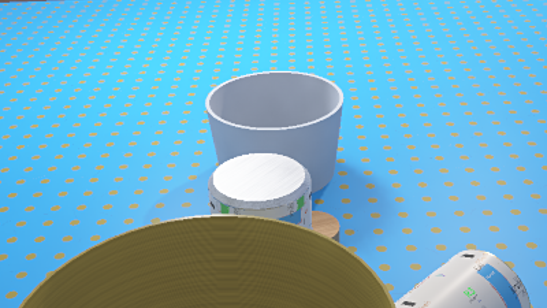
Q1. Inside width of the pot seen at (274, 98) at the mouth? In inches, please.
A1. 5.0

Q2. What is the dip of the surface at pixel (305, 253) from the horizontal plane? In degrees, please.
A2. 88

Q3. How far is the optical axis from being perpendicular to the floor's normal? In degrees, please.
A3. 29

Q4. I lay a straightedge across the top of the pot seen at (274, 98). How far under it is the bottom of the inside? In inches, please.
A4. 3.0

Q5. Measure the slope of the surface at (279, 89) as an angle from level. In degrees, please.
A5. 84

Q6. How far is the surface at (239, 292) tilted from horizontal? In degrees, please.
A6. 82

